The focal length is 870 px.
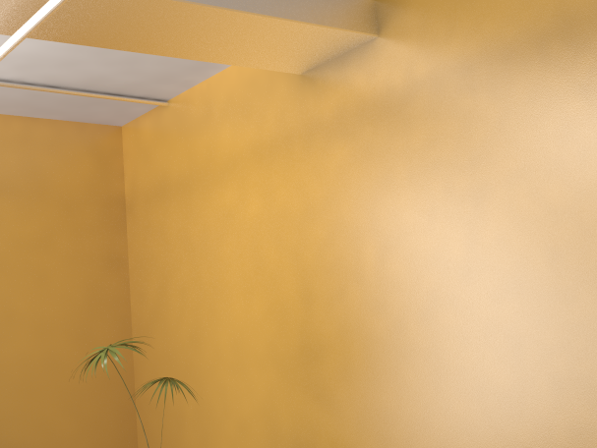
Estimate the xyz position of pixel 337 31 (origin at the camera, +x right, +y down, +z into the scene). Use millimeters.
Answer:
(294, -1440, 6532)

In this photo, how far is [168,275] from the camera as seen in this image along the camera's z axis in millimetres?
9226

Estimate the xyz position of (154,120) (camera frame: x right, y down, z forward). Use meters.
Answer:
(-1.58, -1.14, 9.55)

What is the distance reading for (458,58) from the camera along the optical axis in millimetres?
6085

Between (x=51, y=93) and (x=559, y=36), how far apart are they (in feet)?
17.4

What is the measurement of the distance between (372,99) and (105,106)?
12.2 feet

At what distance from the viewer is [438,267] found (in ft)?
20.3

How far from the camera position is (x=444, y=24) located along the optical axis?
20.3 feet

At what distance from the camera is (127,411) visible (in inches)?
380

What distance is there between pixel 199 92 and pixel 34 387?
351 cm

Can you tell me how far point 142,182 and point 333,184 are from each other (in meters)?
3.34

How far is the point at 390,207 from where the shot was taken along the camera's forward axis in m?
6.58

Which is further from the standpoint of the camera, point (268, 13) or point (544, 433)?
point (268, 13)

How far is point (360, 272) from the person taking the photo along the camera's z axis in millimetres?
6831

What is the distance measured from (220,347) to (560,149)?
415 cm

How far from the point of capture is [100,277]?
9.73 m

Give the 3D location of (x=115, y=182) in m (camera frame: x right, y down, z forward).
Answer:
(-2.11, -0.48, 10.03)

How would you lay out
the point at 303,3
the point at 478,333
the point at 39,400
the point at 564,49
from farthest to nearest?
the point at 39,400 > the point at 303,3 > the point at 478,333 > the point at 564,49

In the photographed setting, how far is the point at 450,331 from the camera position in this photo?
19.9 ft

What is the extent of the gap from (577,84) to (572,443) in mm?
2176

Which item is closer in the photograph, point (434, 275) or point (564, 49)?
point (564, 49)

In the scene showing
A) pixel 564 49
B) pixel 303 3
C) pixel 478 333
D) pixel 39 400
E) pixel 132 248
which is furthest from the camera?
pixel 132 248

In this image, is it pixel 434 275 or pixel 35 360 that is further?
pixel 35 360
